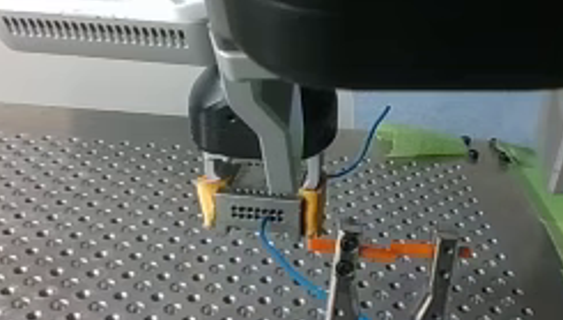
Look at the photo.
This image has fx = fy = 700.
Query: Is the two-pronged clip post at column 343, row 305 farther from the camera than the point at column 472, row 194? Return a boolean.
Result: false
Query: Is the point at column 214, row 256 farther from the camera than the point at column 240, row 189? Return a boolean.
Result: true
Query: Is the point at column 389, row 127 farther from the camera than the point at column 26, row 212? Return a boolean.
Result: true
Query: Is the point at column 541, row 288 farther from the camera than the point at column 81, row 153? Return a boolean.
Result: false
